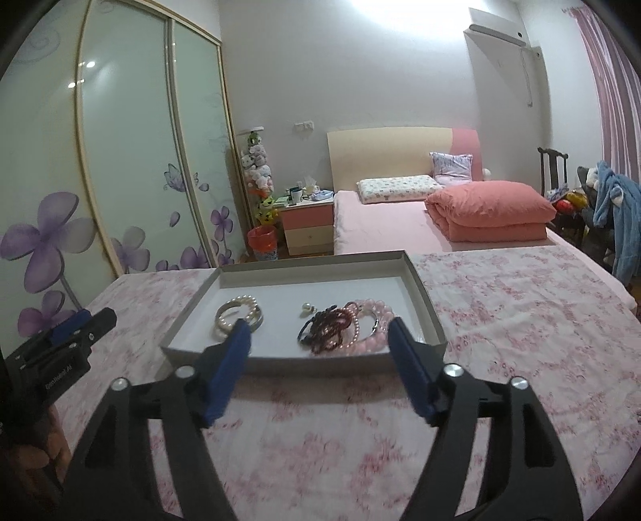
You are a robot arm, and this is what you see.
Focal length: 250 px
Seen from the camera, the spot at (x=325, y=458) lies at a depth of 0.151 meters.
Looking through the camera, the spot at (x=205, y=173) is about 1.613 meters away.
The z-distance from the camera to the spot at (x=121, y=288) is 0.470 meters.
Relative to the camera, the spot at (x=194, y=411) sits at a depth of 0.054 meters.
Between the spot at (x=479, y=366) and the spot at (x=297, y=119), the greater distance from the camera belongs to the spot at (x=297, y=119).
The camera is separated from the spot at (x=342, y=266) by 0.393 meters.
